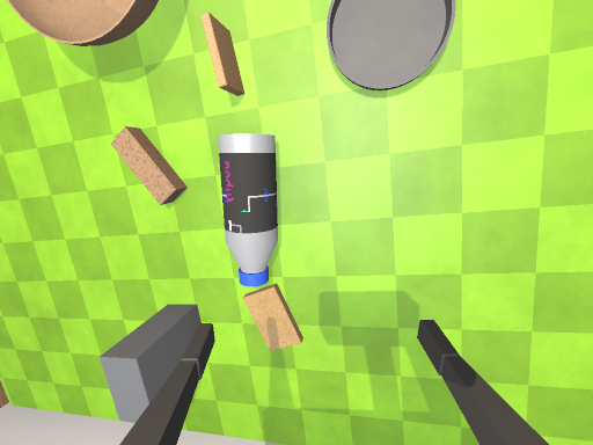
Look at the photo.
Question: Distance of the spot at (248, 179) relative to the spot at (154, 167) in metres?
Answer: 0.118m

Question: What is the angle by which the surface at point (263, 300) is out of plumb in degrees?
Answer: 90 degrees

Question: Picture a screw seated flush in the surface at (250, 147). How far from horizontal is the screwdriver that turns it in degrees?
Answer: 61 degrees

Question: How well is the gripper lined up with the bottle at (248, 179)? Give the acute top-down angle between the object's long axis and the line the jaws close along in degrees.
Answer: 90 degrees

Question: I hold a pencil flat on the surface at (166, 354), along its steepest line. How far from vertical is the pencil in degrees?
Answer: 0 degrees

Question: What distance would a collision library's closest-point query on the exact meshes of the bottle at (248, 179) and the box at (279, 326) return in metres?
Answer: 0.015m

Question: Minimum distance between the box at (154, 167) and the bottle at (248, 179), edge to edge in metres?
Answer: 0.058m

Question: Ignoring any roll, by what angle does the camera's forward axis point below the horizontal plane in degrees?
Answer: 71 degrees

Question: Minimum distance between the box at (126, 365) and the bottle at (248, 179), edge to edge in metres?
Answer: 0.089m

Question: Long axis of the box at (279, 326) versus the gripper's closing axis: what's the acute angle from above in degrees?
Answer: 65 degrees

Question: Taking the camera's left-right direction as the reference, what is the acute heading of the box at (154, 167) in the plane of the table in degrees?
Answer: 50 degrees

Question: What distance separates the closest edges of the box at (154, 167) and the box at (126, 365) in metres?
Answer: 0.127m

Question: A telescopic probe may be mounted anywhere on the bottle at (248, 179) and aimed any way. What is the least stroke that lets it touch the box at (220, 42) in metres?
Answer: 0.039m

